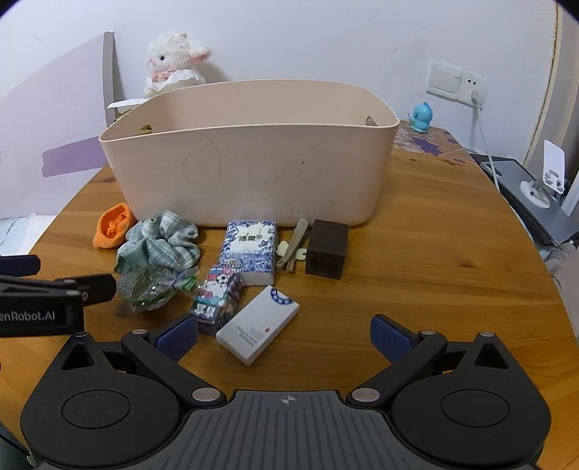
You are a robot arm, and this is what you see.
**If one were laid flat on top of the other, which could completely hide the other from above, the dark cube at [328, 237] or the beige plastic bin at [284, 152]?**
The beige plastic bin.

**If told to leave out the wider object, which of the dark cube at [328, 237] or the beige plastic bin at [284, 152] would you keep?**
The dark cube.

